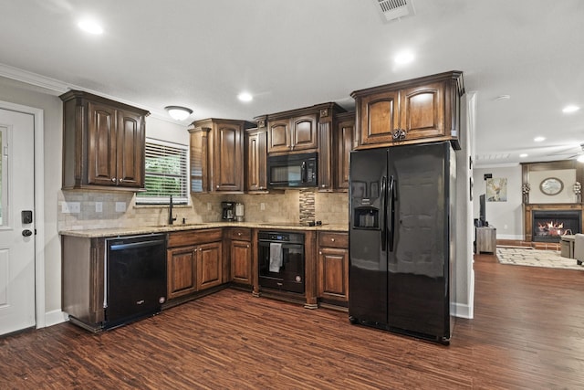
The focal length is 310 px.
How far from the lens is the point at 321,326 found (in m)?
3.19

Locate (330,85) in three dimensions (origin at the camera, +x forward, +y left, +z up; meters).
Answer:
(3.33, -0.42, 1.17)

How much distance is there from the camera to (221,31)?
2.28 meters

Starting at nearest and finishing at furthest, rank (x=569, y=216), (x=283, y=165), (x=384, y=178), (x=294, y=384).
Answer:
(x=294, y=384) → (x=384, y=178) → (x=283, y=165) → (x=569, y=216)

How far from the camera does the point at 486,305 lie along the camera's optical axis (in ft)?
12.6

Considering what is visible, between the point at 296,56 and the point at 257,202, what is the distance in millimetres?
2867

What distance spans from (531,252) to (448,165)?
6.92m

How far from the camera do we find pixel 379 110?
3.31 meters

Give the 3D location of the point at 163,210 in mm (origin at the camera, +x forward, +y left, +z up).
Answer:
(4461, 1845, -223)

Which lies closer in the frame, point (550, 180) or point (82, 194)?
point (82, 194)

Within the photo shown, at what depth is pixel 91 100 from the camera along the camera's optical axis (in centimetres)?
332

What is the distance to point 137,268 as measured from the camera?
332 centimetres

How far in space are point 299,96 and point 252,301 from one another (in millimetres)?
2632

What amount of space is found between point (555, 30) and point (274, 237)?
130 inches

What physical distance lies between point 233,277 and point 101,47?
3.17 meters

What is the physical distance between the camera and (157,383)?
2.18 meters

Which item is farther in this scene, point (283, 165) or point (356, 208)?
point (283, 165)

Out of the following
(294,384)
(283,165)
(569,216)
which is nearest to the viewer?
(294,384)

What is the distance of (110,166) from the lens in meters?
3.48

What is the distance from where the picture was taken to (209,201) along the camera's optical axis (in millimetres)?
5152

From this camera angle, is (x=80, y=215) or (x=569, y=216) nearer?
(x=80, y=215)

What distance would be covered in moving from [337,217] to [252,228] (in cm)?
120

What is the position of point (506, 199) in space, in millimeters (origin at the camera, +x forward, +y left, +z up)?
(10180, -7056, -150)
